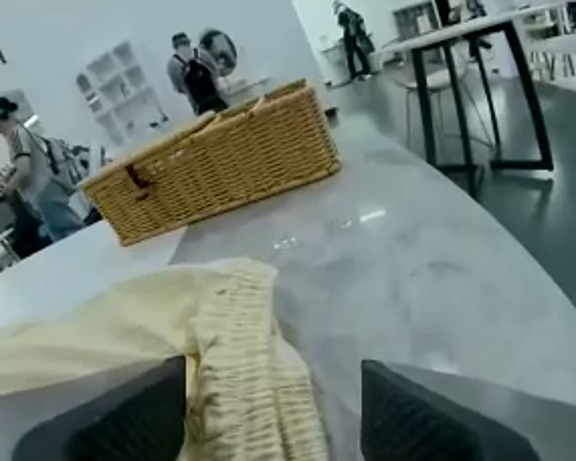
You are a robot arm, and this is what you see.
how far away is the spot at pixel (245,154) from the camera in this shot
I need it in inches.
12.2 inches.

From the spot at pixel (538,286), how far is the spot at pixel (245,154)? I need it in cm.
27.1 centimeters.

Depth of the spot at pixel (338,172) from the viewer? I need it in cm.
31.5 centimeters.

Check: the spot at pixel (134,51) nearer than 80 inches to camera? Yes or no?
No.

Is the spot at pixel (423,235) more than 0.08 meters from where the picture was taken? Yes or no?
Yes.

